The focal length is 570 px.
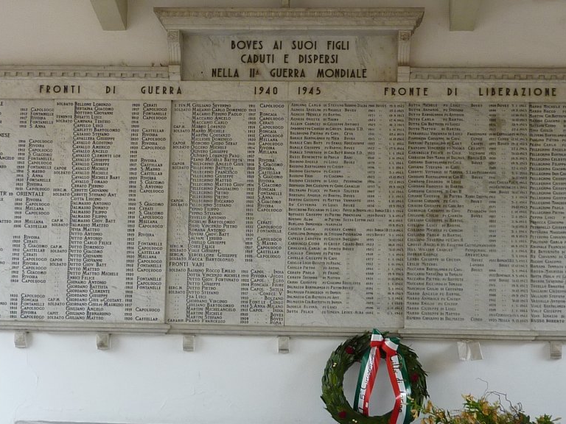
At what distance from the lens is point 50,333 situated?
4.13 meters

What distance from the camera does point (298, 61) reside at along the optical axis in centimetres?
422

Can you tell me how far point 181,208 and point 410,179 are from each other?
5.46 feet

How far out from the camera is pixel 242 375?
13.4 feet

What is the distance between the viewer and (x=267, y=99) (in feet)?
13.6

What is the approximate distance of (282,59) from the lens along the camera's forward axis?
13.9 feet

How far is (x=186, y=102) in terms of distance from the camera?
4.19 metres

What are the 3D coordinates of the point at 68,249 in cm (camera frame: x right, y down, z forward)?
(-155, 27, 412)

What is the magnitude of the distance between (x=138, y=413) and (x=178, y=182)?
66.2 inches

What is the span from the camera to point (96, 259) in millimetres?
4109

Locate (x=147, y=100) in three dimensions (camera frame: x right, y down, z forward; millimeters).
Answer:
(-993, -820, 4194)

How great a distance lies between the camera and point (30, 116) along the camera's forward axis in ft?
13.8

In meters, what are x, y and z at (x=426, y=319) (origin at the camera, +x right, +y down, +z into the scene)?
(1.01, 0.75, 4.01)

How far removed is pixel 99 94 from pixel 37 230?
1088 millimetres

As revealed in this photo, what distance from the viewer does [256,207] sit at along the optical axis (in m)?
4.11

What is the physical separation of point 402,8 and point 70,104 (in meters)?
2.51

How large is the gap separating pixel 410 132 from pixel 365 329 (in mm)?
1450

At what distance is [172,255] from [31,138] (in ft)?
4.48
